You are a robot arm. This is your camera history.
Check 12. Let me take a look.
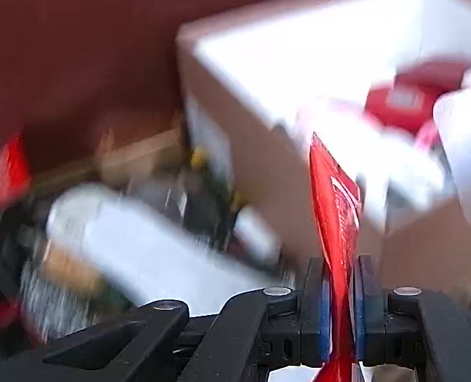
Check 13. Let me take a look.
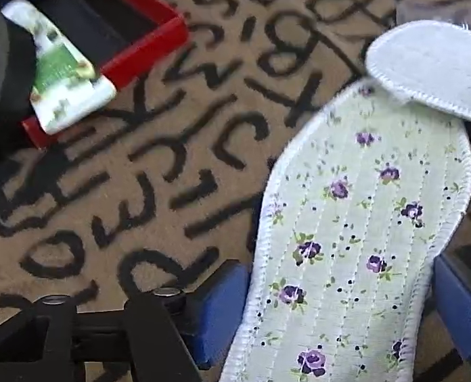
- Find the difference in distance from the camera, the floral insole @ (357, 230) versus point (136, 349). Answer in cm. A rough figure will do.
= 7
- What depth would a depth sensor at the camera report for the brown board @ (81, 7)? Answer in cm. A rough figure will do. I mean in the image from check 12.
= 38
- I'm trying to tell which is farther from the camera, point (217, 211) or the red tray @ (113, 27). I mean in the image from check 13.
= red tray @ (113, 27)
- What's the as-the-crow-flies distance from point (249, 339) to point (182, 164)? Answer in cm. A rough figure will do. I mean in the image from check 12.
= 39
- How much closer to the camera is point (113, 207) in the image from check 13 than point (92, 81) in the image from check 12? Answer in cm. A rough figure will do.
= 21
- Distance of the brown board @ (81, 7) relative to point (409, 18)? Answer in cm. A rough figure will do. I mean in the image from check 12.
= 36
